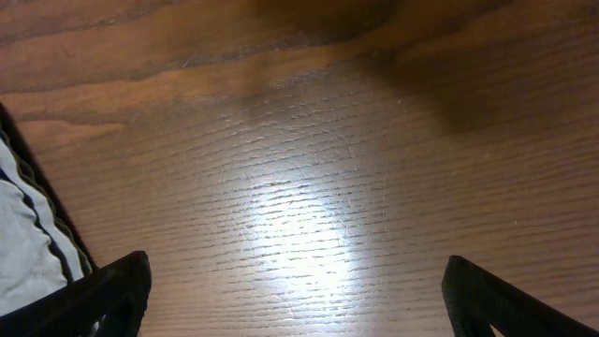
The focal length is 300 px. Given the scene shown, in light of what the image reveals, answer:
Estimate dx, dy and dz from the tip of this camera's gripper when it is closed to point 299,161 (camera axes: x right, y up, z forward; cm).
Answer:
(0.1, 3.8, 5.4)

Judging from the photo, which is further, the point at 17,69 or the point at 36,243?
the point at 36,243

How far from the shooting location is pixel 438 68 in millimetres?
127

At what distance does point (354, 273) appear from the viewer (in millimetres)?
165

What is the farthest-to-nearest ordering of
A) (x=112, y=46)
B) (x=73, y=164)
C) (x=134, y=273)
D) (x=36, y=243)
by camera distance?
(x=36, y=243) > (x=73, y=164) > (x=112, y=46) > (x=134, y=273)

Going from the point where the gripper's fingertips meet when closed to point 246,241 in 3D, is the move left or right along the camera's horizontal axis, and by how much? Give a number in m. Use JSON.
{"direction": "left", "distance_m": 0.027}

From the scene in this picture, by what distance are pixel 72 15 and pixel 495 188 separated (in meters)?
0.212

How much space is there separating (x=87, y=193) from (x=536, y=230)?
0.236m

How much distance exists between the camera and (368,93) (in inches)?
5.27

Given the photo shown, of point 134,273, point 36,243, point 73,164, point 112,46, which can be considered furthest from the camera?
point 36,243

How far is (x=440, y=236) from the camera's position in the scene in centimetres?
15.1

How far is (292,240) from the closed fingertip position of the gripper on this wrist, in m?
0.069

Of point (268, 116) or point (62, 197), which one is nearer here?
point (268, 116)

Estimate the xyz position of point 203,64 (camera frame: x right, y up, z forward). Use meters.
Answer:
(-0.043, 0.047, 0.139)

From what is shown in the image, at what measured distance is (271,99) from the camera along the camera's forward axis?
14.0 centimetres

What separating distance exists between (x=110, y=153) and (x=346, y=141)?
0.407 feet

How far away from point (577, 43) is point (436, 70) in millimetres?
52

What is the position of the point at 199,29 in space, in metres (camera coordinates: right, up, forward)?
(-0.043, 0.061, 0.134)

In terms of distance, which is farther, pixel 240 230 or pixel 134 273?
pixel 240 230

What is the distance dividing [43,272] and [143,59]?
0.523ft

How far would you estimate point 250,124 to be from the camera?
14.6cm

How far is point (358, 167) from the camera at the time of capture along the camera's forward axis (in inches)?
5.73

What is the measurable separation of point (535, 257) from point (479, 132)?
7.3cm

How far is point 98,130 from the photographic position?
6.19 inches

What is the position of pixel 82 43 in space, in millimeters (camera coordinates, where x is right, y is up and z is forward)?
(-102, 59, 143)

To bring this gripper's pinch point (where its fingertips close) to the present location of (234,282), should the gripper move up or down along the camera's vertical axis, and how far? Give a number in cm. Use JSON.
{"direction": "down", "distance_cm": 3.3}

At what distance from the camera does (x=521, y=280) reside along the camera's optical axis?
0.503 feet
